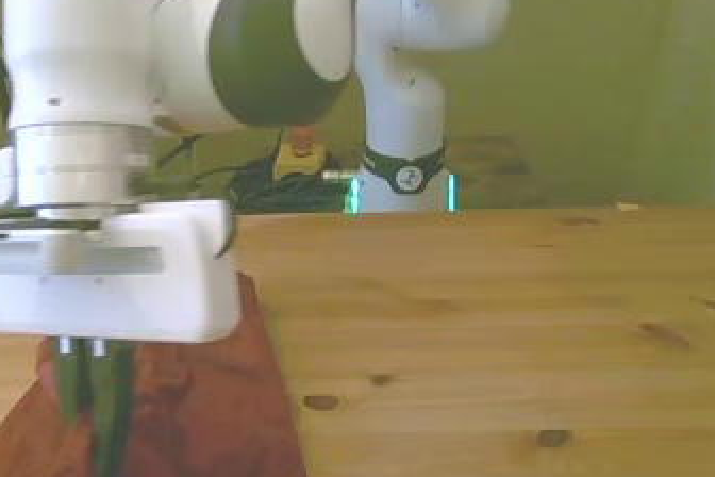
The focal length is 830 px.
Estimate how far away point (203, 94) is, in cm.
51.8
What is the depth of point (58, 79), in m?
0.476
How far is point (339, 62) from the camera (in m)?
0.505
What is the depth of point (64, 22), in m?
0.470
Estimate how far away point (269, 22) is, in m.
0.477
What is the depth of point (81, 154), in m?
0.477
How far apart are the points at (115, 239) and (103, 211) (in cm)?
1.8
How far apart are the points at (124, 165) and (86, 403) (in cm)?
15.1
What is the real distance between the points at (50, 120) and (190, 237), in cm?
10.6
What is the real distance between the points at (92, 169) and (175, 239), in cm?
6.4
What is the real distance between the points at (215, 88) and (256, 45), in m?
0.042
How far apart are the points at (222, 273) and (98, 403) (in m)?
0.118
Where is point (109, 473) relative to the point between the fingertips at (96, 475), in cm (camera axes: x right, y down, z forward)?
0.9, -0.3, -0.5
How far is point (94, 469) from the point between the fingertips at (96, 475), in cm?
1.6
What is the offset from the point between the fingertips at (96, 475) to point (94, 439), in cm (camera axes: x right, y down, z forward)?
0.2, -2.6, -1.6
